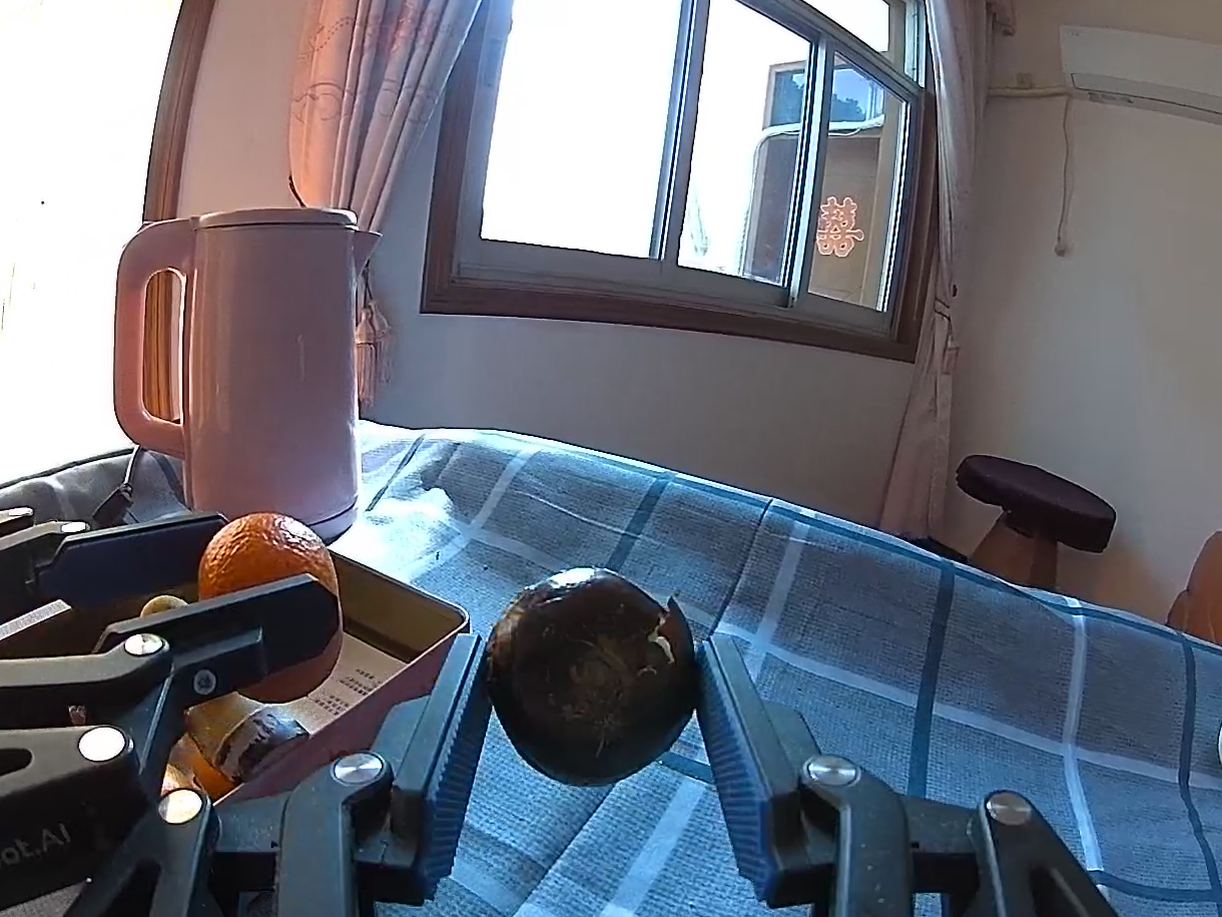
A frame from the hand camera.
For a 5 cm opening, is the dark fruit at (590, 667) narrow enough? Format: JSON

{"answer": true}

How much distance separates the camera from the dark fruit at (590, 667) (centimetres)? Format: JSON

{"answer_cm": 10.9}

